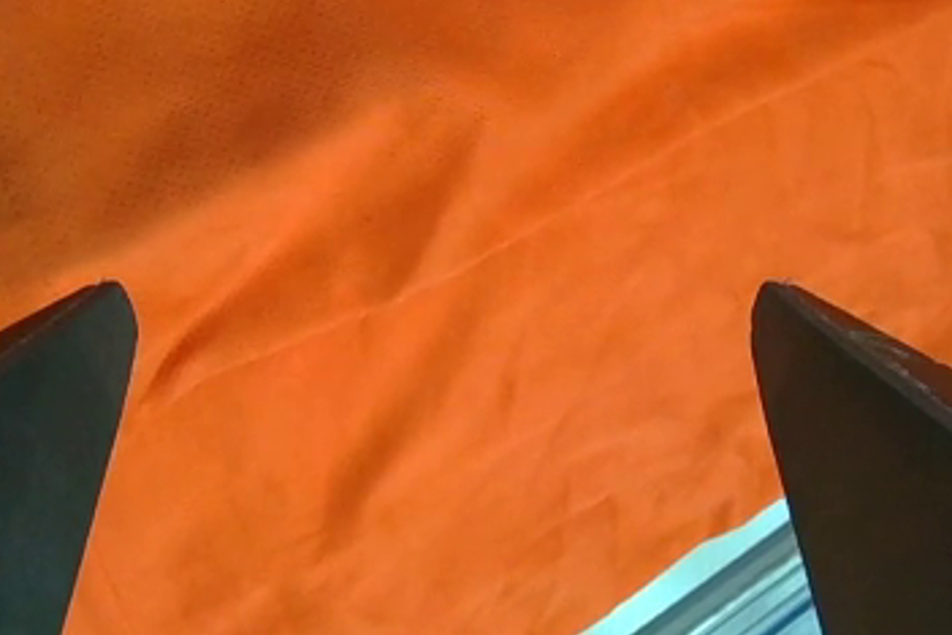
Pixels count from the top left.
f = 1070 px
- Measure the gap from the fingertips to the orange cloth located at column 438, row 47.
- The orange cloth located at column 438, row 47 is 7.3 centimetres away.
